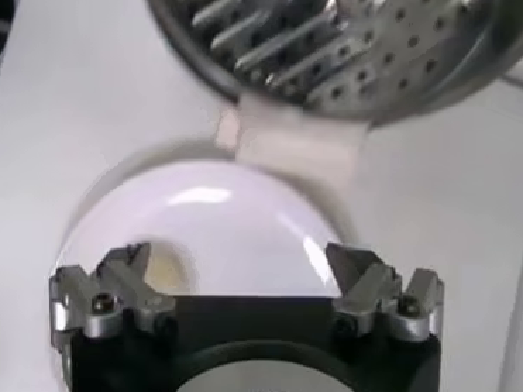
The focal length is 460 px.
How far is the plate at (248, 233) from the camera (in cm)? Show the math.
Actual size: about 25.9 cm
Edges: (76, 223), (334, 232)
Apparent size = sqrt((334 - 76)^2 + (232 - 223)^2) = 258 px
Depth = focal length * actual size / apparent size = 460 * 25.9 / 258 = 46.2 cm
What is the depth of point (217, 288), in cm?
47.9
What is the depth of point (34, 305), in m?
0.48
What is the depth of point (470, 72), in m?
0.30
